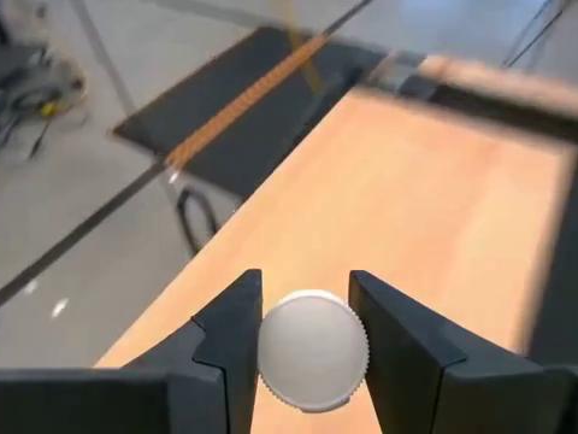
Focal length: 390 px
Distance between the white-capped medicine bottle at column 312, row 350 and pixel column 514, row 297 please
I need it in centimetres. Just the number.
Answer: 20.0
What's the distance from my viewpoint to pixel column 508, row 218? I need it in centimetres. Just the number.
Answer: 27.6
camera to the white-capped medicine bottle at column 312, row 350 longer than camera to pixel column 324, row 251?
Answer: No
Farther one, pixel column 514, row 297 or pixel column 294, row 369?
Answer: pixel column 514, row 297
Which is the closer of the two, pixel column 48, row 218 or pixel column 243, row 125?
Answer: pixel column 48, row 218
the depth at pixel column 565, row 344? I need it in centimetres. Just the number.
Answer: 36.3
